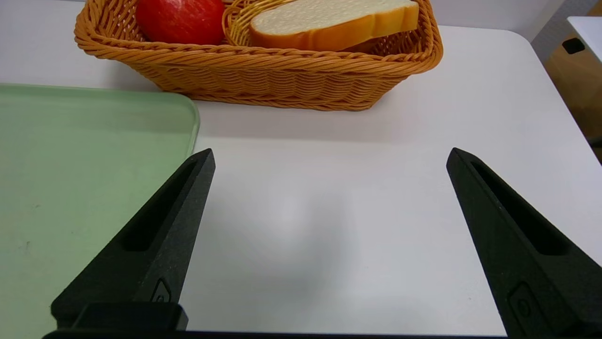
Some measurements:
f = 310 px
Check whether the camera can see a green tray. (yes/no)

Yes.

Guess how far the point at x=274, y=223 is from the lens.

25.5 centimeters.

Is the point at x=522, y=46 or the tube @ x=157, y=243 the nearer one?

No tube visible.

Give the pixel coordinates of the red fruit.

x=180, y=18

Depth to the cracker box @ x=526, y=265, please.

No cracker box in this image.

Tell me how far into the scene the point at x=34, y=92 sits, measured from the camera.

30.7 centimeters.

